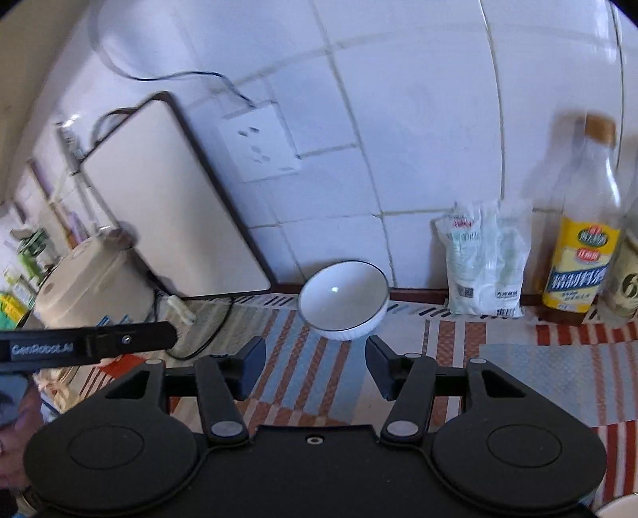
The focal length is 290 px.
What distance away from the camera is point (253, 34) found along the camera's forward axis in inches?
8.81

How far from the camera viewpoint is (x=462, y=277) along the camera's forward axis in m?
0.320

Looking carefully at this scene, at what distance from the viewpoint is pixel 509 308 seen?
308 millimetres

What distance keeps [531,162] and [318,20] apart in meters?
0.252

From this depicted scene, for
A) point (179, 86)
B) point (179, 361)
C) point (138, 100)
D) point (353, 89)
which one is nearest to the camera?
point (353, 89)

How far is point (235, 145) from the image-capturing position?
33.3 centimetres

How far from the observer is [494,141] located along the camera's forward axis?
0.234m

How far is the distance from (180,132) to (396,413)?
390 mm

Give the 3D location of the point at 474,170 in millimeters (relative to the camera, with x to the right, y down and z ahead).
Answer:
(169, -111, 266)

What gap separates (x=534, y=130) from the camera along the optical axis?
0.204 meters

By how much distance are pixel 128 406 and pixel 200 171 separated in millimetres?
368

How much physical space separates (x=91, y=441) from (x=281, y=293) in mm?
465

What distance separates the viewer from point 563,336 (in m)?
0.272

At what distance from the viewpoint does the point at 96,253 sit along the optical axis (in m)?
0.471

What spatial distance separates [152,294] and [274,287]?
32.5 cm

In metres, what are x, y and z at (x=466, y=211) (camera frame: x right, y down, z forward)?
(0.174, -0.073, 0.301)

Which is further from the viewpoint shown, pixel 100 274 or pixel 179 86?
pixel 100 274

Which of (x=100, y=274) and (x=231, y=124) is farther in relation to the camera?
(x=100, y=274)

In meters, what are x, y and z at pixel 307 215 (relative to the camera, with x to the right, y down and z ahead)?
(-0.009, -0.081, 0.395)

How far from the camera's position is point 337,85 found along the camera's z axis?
25.0cm

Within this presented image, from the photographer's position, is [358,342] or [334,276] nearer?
[358,342]

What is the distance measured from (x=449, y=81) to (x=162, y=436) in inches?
12.08

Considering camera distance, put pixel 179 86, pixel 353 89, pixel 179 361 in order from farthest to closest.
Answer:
1. pixel 179 361
2. pixel 179 86
3. pixel 353 89
